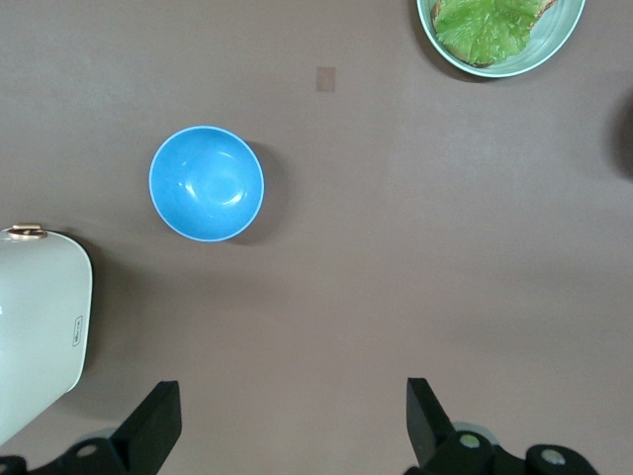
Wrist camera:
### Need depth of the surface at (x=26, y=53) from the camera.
471 millimeters.

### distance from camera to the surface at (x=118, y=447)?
111 millimeters.

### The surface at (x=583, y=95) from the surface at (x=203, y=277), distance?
548 millimeters.

